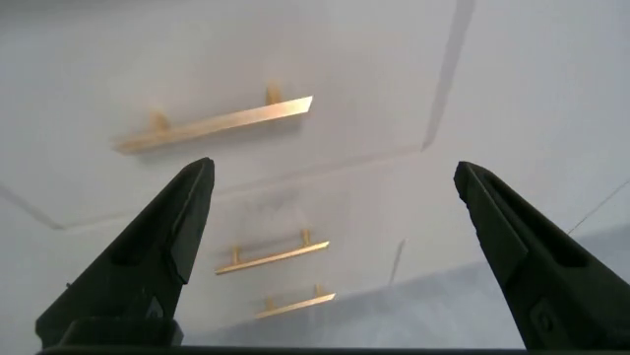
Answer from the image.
Which one's nearer, the spot at (74, 247) or the spot at (325, 248)? Answer: the spot at (74, 247)
distance from camera to the spot at (106, 52)? No need to be exact. Answer: 0.21 metres
How far away from the viewer does the spot at (352, 283) sit? No need to be exact. Answer: 0.61 metres
Measure how far the spot at (344, 49) and the spot at (15, 242) are from each other. No need to be exact. Answer: 0.37 metres
